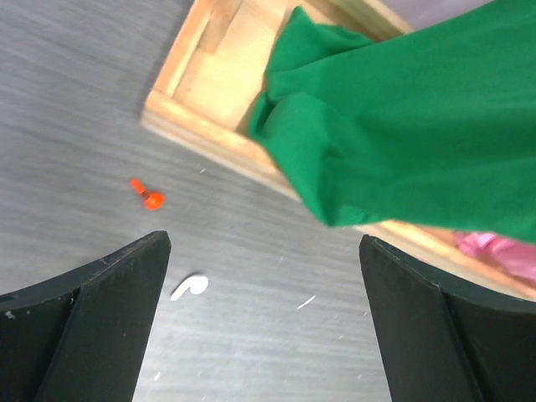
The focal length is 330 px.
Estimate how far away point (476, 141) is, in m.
0.24
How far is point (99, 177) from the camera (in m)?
0.28
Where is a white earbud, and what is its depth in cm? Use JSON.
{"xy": [189, 286], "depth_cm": 29.8}
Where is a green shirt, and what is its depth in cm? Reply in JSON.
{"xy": [394, 126], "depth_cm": 28.7}
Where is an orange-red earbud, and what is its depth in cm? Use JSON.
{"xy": [149, 197], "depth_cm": 28.3}
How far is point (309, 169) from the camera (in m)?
0.29
